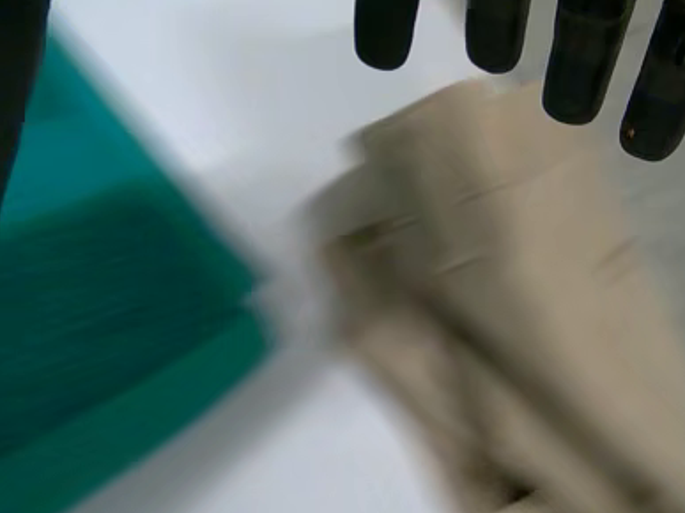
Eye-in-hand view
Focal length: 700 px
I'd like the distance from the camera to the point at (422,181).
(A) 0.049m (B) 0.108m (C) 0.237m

C

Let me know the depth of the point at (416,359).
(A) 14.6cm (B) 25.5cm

B

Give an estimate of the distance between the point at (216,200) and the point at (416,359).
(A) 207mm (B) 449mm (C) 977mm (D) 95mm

D

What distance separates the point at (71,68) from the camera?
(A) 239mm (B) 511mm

A

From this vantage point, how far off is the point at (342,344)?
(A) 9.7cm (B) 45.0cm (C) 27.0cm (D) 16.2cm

C

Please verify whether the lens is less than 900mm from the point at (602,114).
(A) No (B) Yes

B

